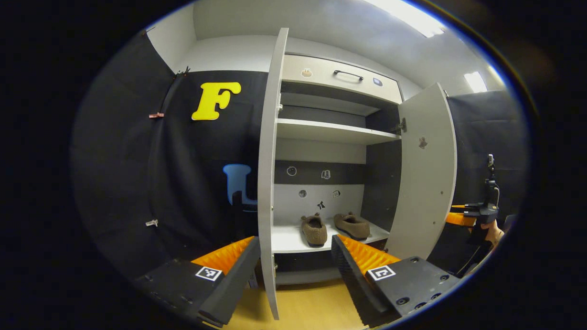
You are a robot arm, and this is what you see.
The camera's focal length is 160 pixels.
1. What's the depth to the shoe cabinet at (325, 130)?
53.6 cm.
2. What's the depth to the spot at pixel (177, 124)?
78.5 cm.
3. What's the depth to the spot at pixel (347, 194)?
76.7 cm.
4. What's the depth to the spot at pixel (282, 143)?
73.9 cm.
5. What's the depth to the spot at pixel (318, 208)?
75.0 cm.
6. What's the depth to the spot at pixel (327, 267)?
53.6 cm.
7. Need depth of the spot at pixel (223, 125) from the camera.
85.9 cm.
